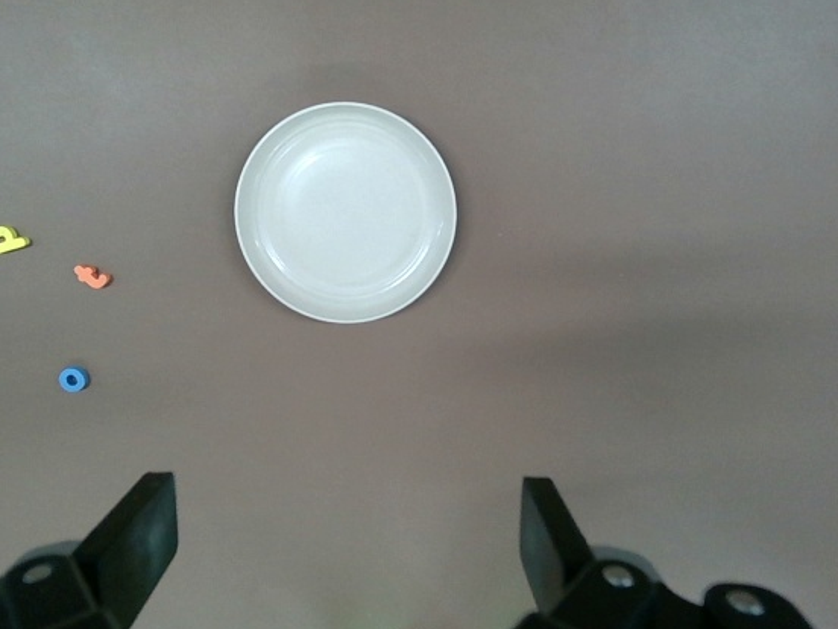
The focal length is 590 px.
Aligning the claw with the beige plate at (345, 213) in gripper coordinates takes 0.03 metres left and 0.07 metres up.
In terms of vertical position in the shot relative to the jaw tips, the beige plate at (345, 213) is further up.
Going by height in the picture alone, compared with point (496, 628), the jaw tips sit higher.
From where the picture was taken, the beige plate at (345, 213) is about 0.55 metres away.
